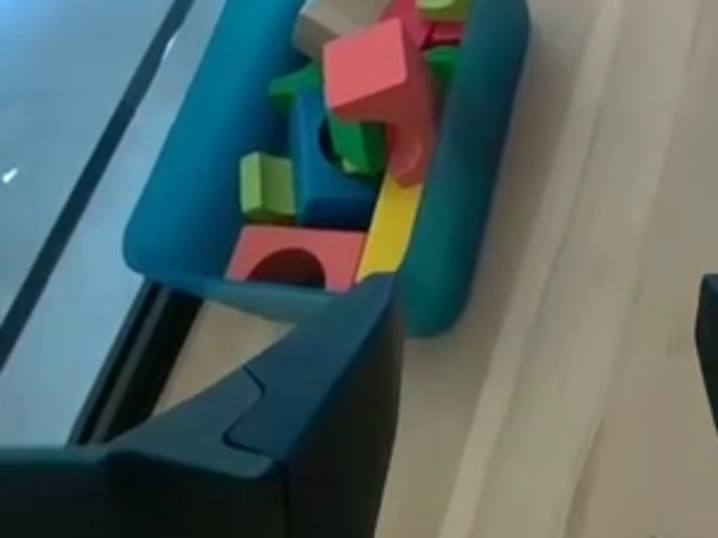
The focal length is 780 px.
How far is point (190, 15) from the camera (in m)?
1.959
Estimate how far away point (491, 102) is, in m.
0.319
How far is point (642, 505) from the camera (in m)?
0.252
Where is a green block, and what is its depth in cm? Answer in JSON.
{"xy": [265, 171], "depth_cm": 33.9}
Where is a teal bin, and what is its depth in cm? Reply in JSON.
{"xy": [183, 224], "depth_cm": 31.9}
